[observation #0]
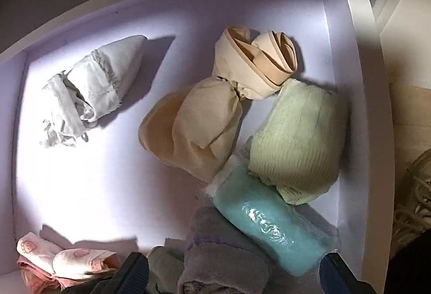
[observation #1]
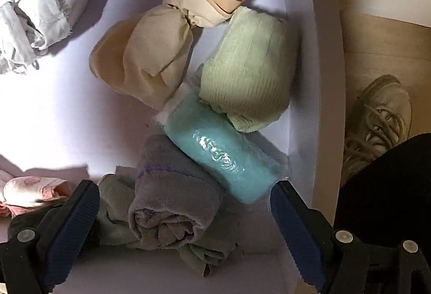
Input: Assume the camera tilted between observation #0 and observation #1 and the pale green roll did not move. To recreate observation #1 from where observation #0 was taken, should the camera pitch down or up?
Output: Down.
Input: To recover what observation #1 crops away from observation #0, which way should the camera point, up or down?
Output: Up.
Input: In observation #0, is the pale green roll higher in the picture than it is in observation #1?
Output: No.
